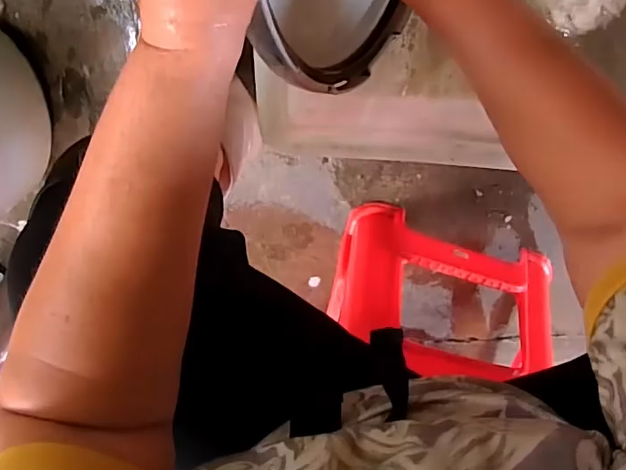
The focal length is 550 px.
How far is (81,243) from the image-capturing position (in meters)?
0.230

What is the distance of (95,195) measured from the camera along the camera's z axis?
0.739 ft

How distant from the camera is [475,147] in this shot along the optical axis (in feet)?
1.592

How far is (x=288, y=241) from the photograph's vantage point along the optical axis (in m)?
0.814

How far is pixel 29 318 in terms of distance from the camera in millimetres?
243

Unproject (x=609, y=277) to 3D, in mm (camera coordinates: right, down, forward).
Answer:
(153, 22, 254)

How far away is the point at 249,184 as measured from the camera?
772mm

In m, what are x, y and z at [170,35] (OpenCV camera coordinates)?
(-0.057, -0.078, 0.201)

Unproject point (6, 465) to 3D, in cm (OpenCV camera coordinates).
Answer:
(-14.4, 10.7, 21.0)

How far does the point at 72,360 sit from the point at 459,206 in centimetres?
58.3

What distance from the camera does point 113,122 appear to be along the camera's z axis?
0.219 meters

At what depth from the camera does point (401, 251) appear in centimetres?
67.7

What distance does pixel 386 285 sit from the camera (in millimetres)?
645
